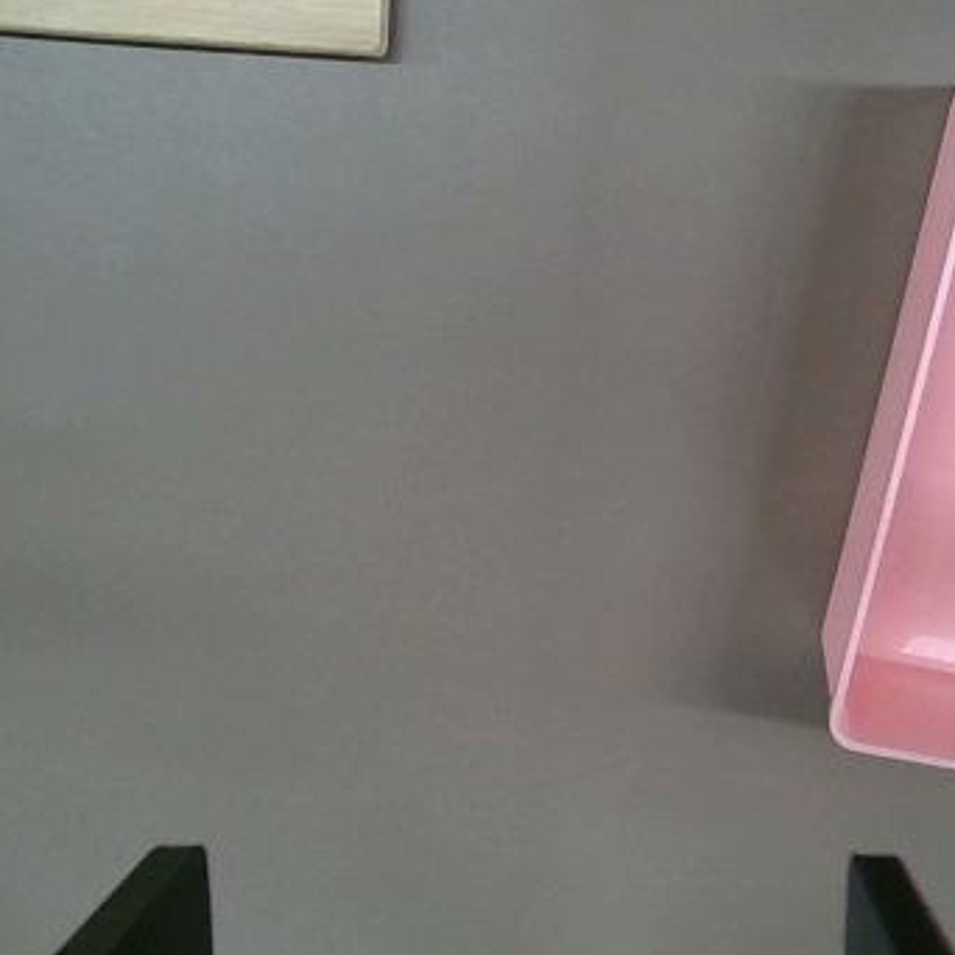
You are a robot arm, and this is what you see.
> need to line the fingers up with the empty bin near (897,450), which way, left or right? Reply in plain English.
Easy: right.
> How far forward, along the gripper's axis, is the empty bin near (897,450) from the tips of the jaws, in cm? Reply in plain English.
Approximately 32cm.
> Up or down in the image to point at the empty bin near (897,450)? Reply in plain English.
Up, as the camera sees it.
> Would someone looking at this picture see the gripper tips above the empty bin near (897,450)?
No.
